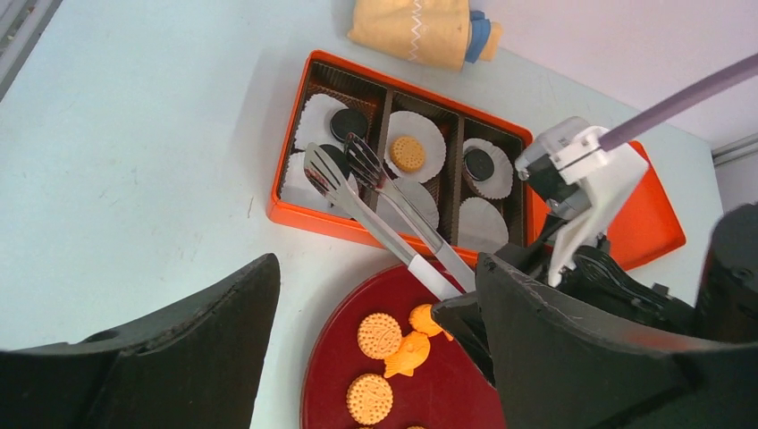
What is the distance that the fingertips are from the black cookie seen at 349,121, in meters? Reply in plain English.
Measured at the fingertips, my distance to the black cookie seen at 349,121 is 0.361 m.

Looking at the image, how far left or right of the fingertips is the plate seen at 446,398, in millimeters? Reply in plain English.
The off-center distance of the plate seen at 446,398 from the gripper centerline is 76 mm right.

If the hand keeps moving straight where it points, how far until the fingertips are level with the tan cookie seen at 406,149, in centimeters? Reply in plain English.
The gripper's remaining advance to be level with the tan cookie seen at 406,149 is 30.1 cm.

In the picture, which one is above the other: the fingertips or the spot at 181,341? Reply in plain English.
The fingertips appear above the spot at 181,341 in the picture.

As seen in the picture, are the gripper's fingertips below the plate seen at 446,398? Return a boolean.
False.

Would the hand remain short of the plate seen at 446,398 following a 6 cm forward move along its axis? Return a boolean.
False

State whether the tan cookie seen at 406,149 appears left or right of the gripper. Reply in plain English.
Relative to the end effector, the tan cookie seen at 406,149 falls on the right.

